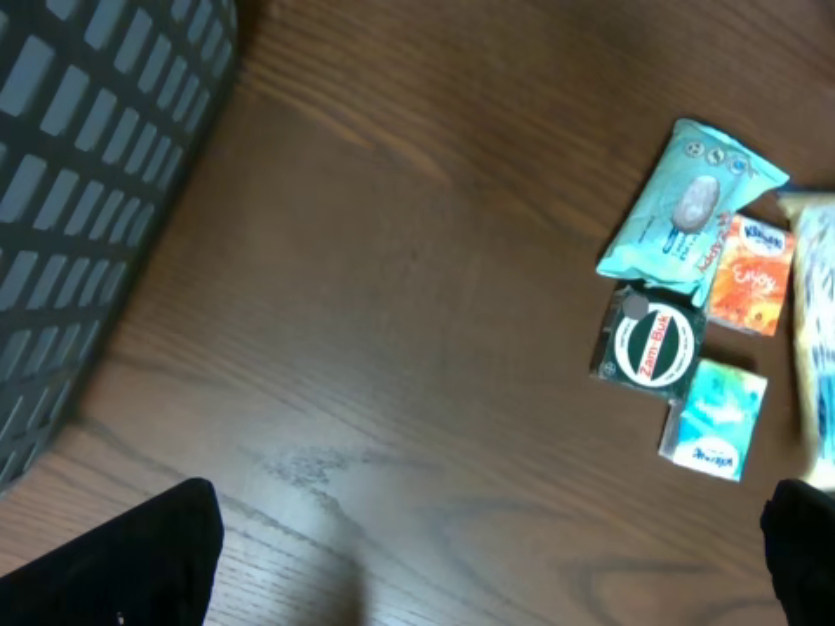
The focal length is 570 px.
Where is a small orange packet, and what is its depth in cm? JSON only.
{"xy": [752, 275], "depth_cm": 37.9}
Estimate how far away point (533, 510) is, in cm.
39.4
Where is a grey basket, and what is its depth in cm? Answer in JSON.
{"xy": [79, 86], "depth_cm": 20.8}
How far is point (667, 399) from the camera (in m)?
0.382
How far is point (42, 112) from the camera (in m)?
0.196
